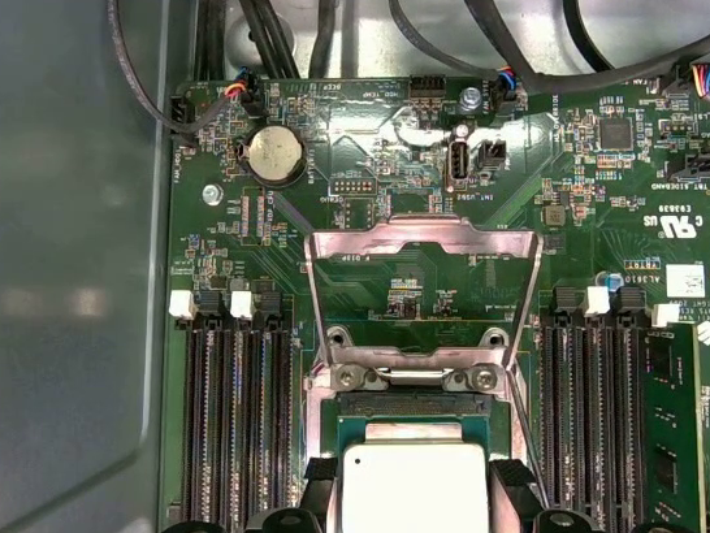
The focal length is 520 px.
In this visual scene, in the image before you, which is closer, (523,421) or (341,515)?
(341,515)

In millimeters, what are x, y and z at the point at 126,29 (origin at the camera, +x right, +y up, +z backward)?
(-73, 76, -166)

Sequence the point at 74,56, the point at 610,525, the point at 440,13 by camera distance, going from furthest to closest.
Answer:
the point at 440,13, the point at 610,525, the point at 74,56

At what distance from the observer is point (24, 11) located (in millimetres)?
122

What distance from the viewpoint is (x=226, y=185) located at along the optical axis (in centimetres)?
19.1

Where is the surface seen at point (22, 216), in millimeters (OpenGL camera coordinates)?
(-78, 12, -122)

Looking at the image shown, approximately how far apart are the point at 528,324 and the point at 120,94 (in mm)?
154

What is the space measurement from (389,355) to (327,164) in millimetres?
73

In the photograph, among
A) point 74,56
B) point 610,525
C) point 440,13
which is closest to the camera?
point 74,56

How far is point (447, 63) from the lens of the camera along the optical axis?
0.185 meters

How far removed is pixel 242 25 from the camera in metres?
0.211

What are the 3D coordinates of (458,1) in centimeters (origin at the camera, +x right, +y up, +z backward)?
(4.2, 10.7, -20.4)

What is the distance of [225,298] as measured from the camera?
18.7 centimetres

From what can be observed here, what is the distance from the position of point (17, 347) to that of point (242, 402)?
0.255 ft

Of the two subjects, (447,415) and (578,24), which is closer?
(447,415)

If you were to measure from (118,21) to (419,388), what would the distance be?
0.144 m

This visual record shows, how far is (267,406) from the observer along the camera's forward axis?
0.596ft

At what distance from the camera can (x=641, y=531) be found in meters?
0.099

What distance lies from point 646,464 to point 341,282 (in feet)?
0.389

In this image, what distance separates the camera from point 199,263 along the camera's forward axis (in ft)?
0.623

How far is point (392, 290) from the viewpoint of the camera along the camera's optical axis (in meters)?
0.183

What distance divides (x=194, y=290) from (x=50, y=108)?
0.257 feet
